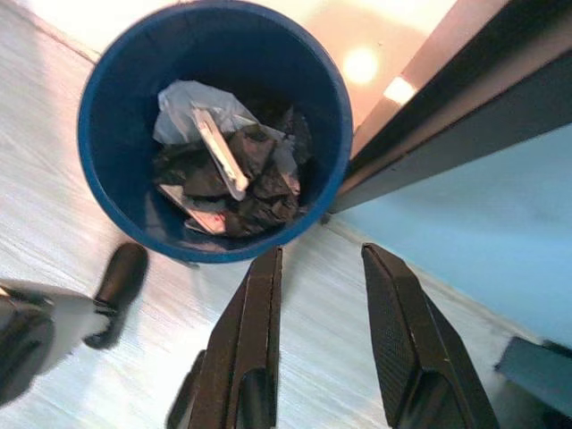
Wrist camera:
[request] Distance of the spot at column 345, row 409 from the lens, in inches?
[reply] 25.3 inches
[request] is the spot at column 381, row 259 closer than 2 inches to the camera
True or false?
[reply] false
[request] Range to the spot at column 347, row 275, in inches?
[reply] 26.1 inches
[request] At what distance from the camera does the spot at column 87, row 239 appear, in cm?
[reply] 64.8 centimetres
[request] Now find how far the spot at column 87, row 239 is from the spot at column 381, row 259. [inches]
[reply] 26.3 inches
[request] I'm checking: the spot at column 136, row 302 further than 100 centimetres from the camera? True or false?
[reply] false
